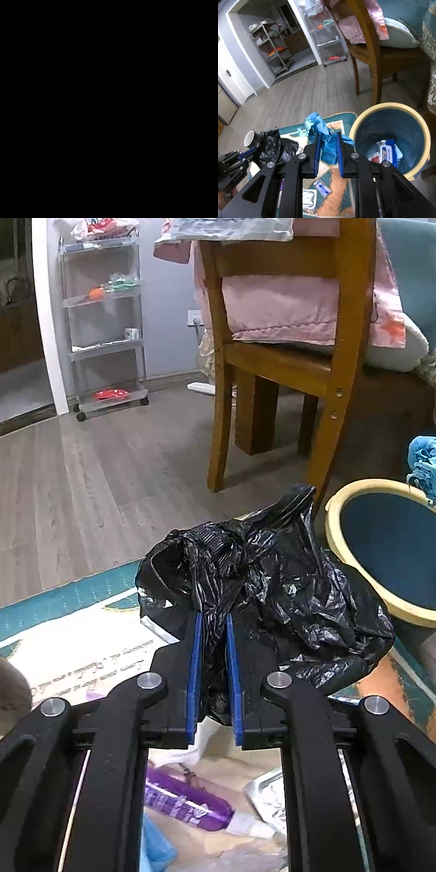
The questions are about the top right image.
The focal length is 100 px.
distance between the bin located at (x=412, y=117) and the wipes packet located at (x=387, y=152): 21.4 cm
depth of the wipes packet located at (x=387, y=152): 38.3 cm
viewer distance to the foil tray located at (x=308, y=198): 22.2 cm
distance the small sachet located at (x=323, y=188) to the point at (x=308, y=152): 23.7 cm
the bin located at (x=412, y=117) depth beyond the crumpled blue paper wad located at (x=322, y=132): 13.9 cm
